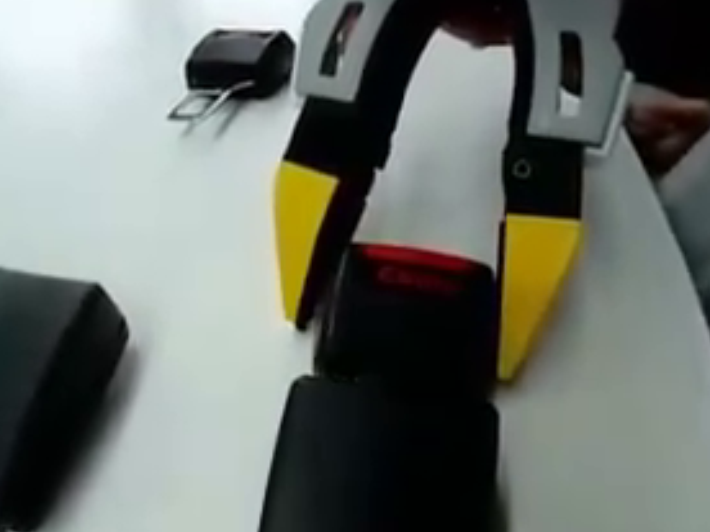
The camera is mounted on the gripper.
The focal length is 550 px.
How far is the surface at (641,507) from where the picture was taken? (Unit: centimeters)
approx. 13.1 centimeters
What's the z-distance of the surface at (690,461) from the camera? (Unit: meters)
approx. 0.140 meters
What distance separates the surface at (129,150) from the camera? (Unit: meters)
approx. 0.247 meters
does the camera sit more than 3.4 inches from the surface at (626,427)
yes
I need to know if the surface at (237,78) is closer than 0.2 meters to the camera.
no
